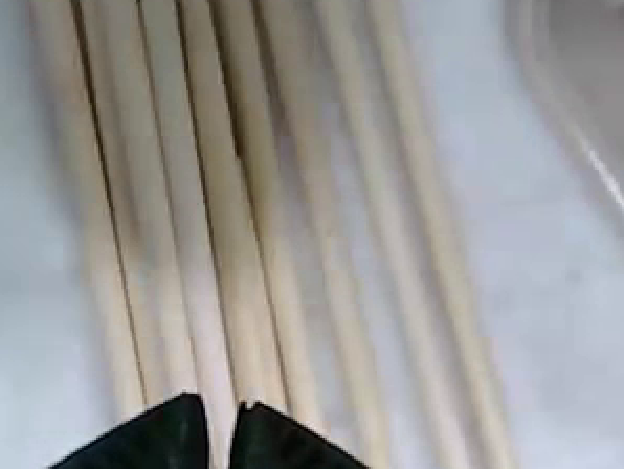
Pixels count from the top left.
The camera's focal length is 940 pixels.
the surface at (331, 21) depth: 16.7 centimeters
the surface at (32, 287) distance to camera: 16.4 centimeters
estimated depth of the surface at (93, 162): 16.1 centimeters
camera-to-surface at (32, 440) distance: 16.7 centimeters
the surface at (24, 409) depth: 16.6 centimeters
the surface at (32, 440) to the surface at (398, 352) straight line: 7.0 centimeters
